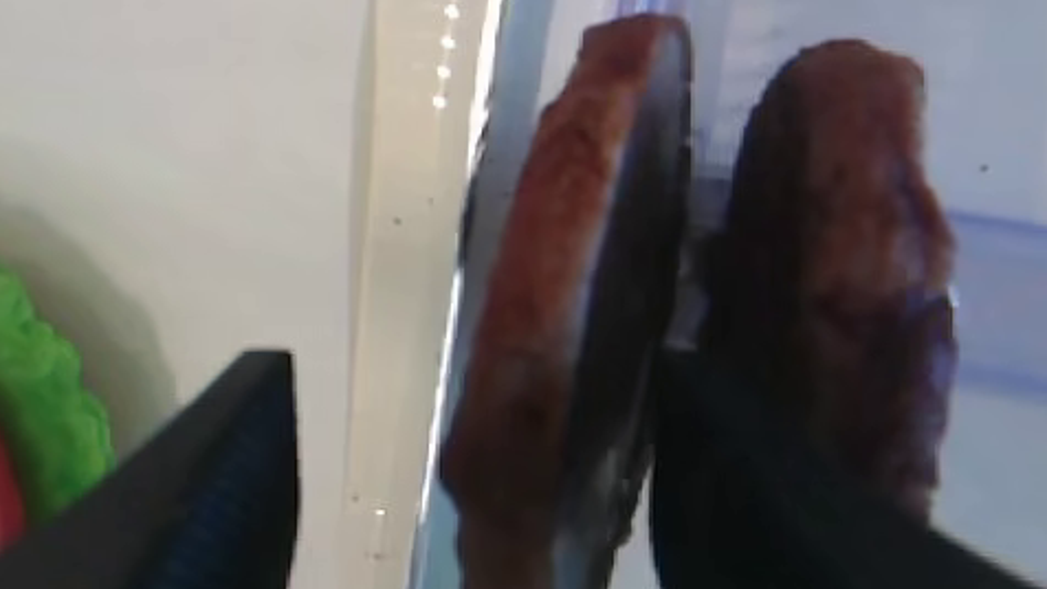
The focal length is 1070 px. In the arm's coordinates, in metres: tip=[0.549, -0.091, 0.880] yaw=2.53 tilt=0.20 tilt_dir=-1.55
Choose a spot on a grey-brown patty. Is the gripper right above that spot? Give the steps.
Grey-brown patty: at (568, 346)
Spot straight below the gripper: (472, 419)
Error right in the image ≈ 0.011 m
Error up in the image ≈ 0.009 m
Image right, in the arm's axes = (cos(yaw), sin(yaw)) = (cos(2.53), sin(2.53)) = (-0.819, 0.574)
Image up, in the arm's axes = (-sin(yaw), cos(yaw)) = (-0.574, -0.819)
Move = error right * image right + error up * image up = 0.011 * (-0.819, 0.574) + 0.009 * (-0.574, -0.819) = (-0.014, -0.001) m
New position = tip + move = (0.549, -0.091) + (-0.014, -0.001) = (0.535, -0.092) m
Distance to move = sqrt((-0.014)^2 + (-0.001)^2) = 0.014 m
Lined up (within 0.02 m)? 0.014 < 0.02, so yes
